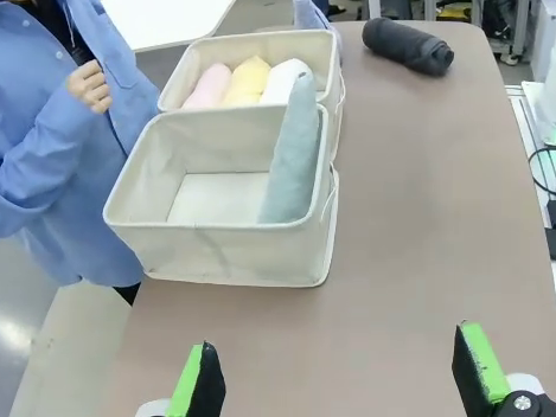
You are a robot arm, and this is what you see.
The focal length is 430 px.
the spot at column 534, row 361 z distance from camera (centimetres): 44.0
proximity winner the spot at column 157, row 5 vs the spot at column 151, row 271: spot at column 151, row 271
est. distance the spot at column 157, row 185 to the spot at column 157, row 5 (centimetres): 107.4
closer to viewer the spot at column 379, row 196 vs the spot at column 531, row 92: spot at column 379, row 196
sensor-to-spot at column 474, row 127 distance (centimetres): 70.5
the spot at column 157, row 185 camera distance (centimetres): 66.6
